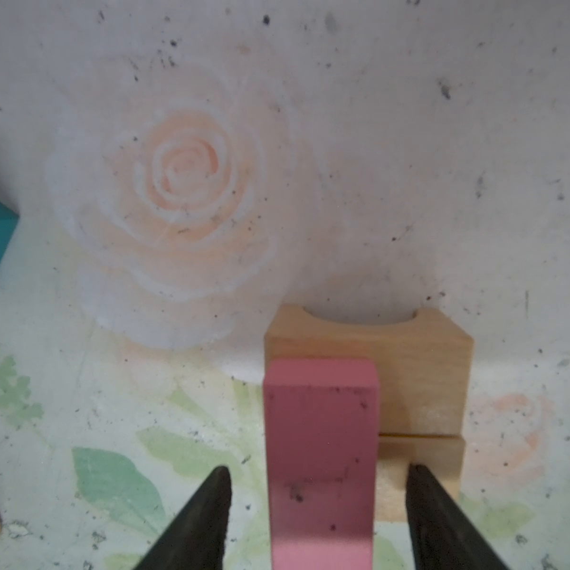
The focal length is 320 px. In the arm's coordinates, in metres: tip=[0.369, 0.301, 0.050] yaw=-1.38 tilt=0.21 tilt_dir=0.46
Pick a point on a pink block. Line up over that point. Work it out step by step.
Pink block: at (322, 445)
Spot straight below the gripper: (315, 485)
Gap right in the image ≈ 0.003 m
Gap up in the image ≈ 0.021 m
Image right, in the arm's axes = (cos(yaw), sin(yaw)) = (cos(-1.38), sin(-1.38)) = (0.190, -0.982)
Image up, in the arm's axes = (-sin(yaw), cos(yaw)) = (0.982, 0.190)
Move = gap right × image right + gap up × image up = 0.003 × (0.190, -0.982) + 0.021 × (0.982, 0.190) = (0.021, 0.001) m
Target = tip + move = (0.369, 0.301) + (0.021, 0.001) = (0.390, 0.302) m
Distance to move = √(0.021² + 0.001²) = 0.021 m
Already lined up (within 0.02 m)? 0.021 ≥ 0.02, so no
